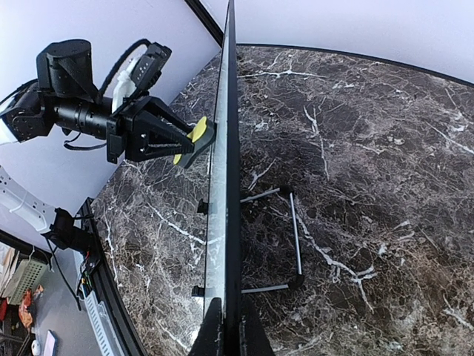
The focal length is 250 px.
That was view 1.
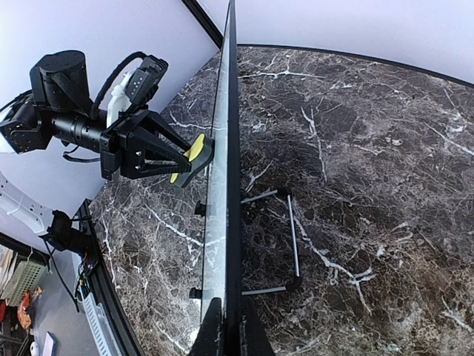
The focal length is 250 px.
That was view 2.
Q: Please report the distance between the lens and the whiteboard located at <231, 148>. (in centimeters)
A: roughly 12.0 centimeters
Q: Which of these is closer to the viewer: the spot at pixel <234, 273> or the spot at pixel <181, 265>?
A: the spot at pixel <234, 273>
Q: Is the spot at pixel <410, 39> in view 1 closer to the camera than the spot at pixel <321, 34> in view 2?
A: yes
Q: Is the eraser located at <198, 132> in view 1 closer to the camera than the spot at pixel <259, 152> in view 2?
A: yes
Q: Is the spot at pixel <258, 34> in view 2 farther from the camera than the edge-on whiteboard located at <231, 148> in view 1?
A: yes
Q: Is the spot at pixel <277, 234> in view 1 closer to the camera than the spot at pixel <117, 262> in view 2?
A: yes
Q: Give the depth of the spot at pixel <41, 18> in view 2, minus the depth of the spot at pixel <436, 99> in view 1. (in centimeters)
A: 15.7 centimeters
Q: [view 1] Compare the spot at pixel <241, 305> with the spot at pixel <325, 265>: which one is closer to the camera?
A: the spot at pixel <241, 305>
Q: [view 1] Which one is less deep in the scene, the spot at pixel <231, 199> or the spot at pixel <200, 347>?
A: the spot at pixel <200, 347>
